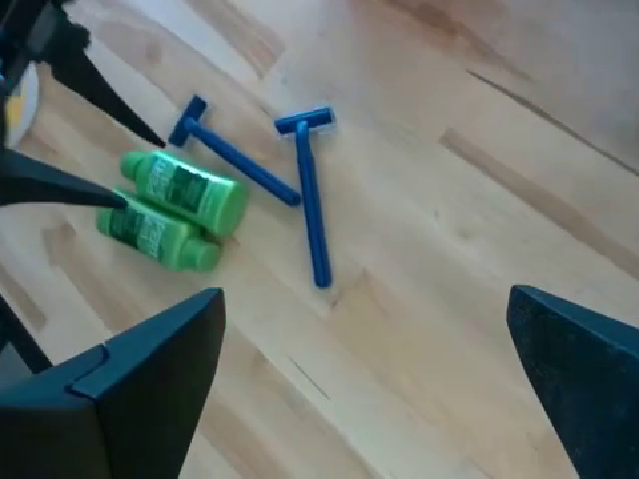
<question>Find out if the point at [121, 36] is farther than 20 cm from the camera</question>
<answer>Yep.</answer>
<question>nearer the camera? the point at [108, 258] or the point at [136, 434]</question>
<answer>The point at [136, 434].</answer>
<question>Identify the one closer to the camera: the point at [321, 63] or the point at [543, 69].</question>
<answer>The point at [543, 69].</answer>
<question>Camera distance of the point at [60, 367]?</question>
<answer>~6.8 cm.</answer>
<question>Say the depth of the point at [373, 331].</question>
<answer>~26.7 cm.</answer>
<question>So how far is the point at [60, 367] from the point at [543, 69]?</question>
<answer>~26.7 cm.</answer>
